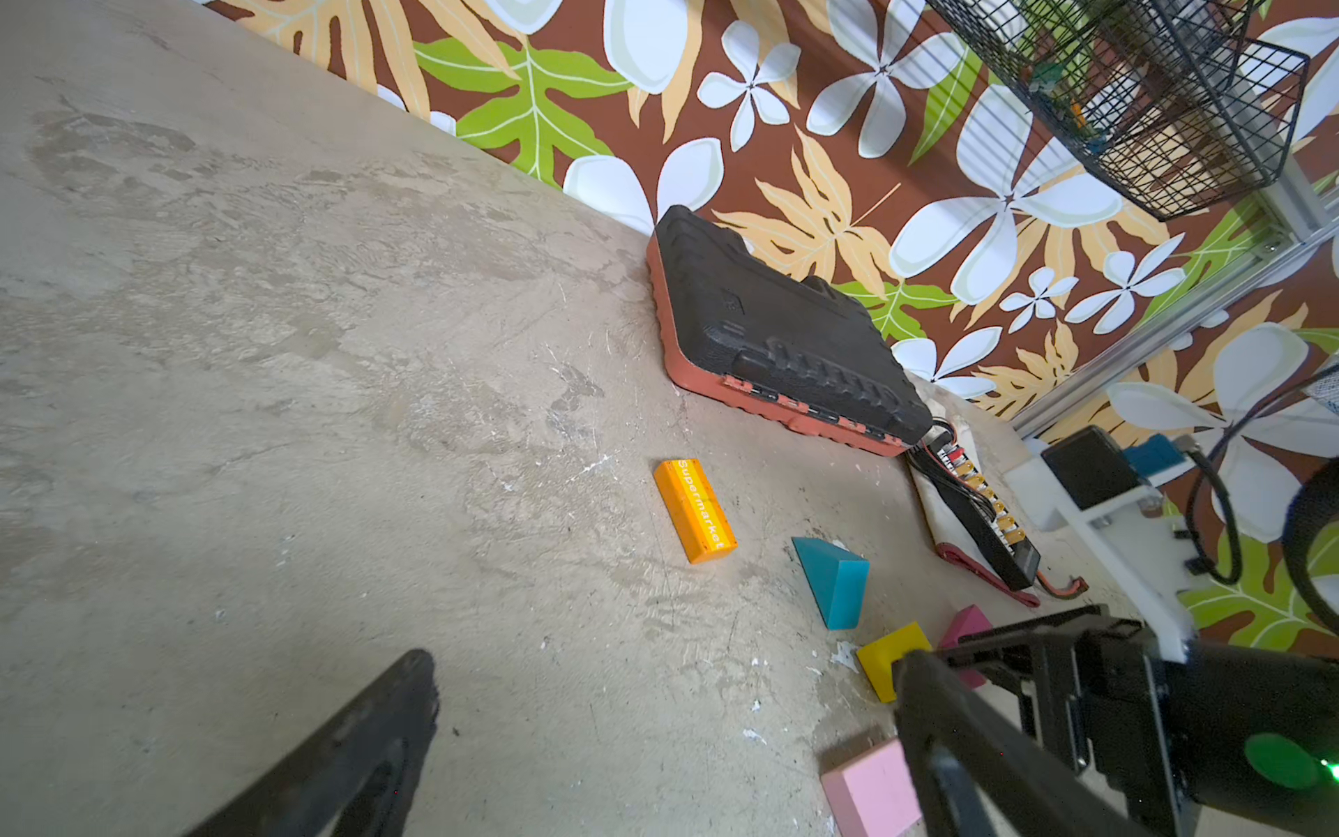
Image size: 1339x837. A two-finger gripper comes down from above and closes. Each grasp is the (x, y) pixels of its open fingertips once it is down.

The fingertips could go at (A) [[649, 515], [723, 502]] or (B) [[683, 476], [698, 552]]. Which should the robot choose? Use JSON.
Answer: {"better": "A", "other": "too_narrow"}

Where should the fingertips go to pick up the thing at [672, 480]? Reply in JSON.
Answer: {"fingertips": [[633, 492], [723, 494]]}

